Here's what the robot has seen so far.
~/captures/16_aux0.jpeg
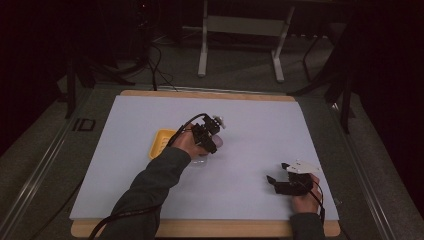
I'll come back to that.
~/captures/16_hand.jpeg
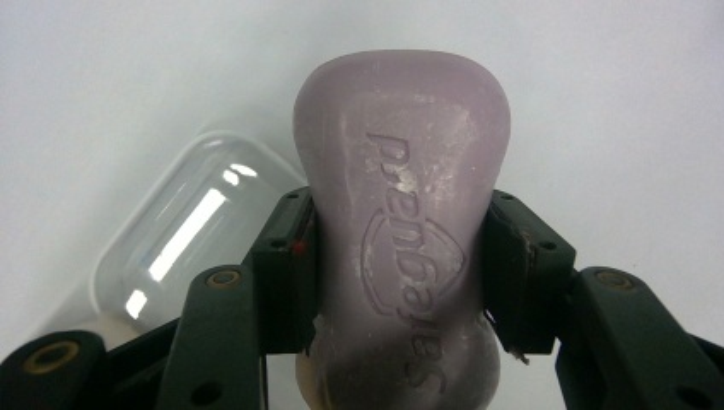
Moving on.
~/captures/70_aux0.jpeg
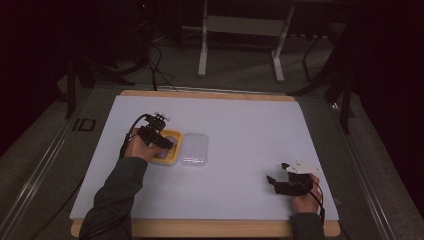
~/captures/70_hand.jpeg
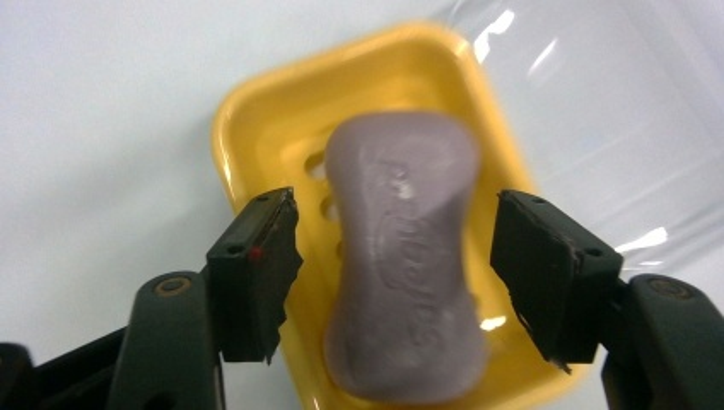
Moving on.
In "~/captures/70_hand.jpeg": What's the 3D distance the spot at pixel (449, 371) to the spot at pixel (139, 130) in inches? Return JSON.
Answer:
{"result_in": 6}
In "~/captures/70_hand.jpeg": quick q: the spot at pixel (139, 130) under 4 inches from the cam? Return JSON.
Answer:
{"result": false}
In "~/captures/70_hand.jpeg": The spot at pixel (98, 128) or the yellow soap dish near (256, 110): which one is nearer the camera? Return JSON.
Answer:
{"result": "yellow soap dish near (256, 110)"}
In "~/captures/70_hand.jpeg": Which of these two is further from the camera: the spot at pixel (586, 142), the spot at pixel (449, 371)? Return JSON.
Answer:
{"result": "spot at pixel (586, 142)"}
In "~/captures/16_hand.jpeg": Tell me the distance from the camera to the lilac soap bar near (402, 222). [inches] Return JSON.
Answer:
{"result_in": 3}
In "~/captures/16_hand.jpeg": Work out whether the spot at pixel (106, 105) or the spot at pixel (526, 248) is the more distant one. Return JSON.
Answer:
{"result": "spot at pixel (106, 105)"}
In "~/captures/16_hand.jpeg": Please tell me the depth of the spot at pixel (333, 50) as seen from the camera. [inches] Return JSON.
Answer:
{"result_in": 7}
